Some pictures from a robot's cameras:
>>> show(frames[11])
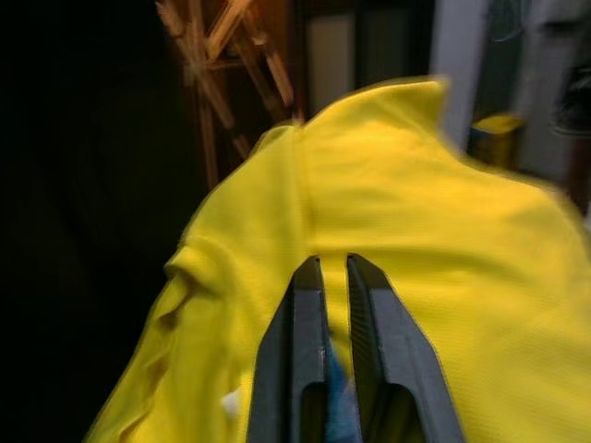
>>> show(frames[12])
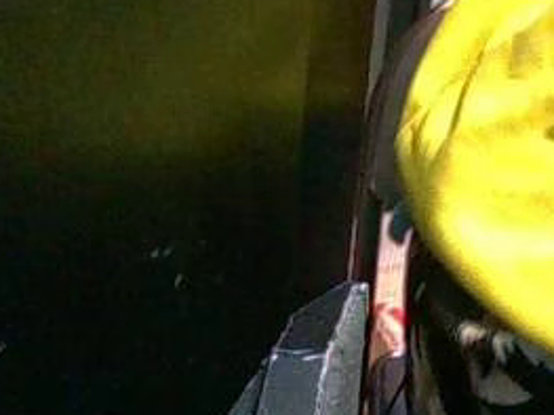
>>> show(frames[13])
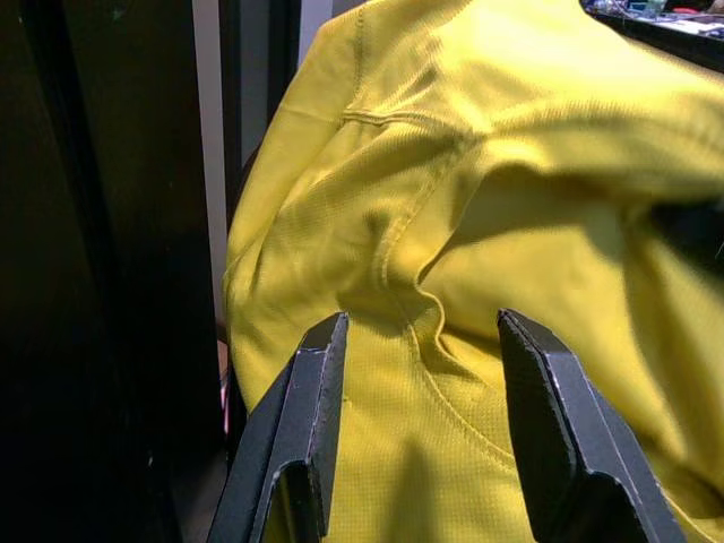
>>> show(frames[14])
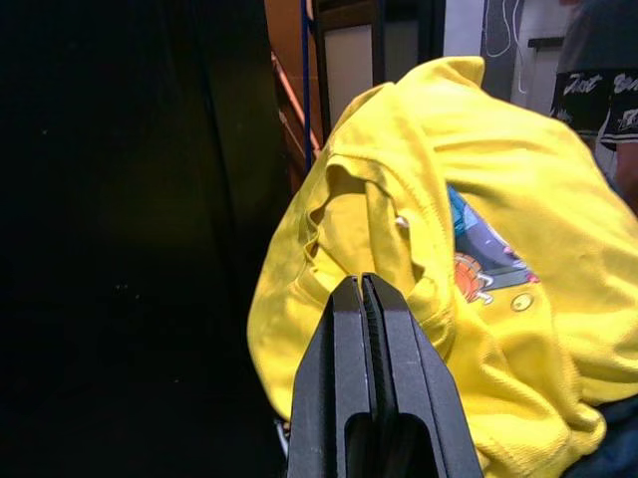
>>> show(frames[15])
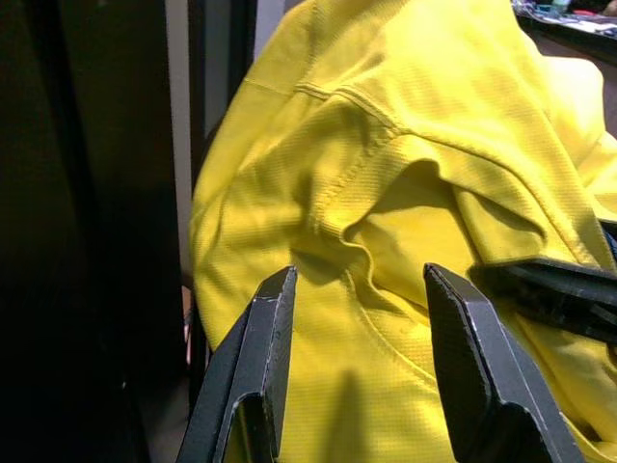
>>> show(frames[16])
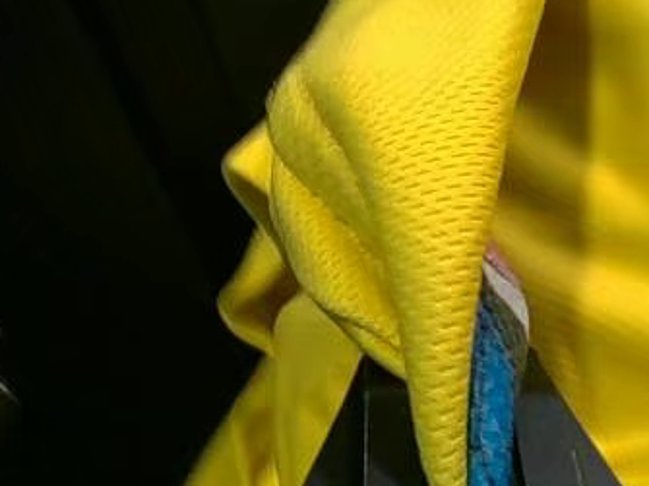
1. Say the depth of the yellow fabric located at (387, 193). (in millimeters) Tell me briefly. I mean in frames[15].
171mm or so.
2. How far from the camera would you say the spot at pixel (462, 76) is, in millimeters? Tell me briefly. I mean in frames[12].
415mm from the camera.
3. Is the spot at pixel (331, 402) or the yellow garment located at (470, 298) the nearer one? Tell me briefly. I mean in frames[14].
The spot at pixel (331, 402), I think.
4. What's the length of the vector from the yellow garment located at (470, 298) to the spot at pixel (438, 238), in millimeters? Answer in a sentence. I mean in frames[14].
It comes to 37mm.
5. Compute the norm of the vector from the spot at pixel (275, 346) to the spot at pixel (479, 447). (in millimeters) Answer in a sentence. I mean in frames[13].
They're about 101mm apart.
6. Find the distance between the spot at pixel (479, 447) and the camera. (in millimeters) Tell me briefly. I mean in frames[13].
Depth: 149mm.
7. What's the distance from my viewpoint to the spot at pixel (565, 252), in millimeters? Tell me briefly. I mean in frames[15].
162mm or so.
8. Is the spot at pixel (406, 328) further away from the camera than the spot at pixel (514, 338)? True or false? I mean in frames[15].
True
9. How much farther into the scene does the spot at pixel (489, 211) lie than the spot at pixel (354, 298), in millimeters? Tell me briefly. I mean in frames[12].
Around 258mm deeper.
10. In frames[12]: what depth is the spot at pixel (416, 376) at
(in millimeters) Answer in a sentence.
It's 443mm away.
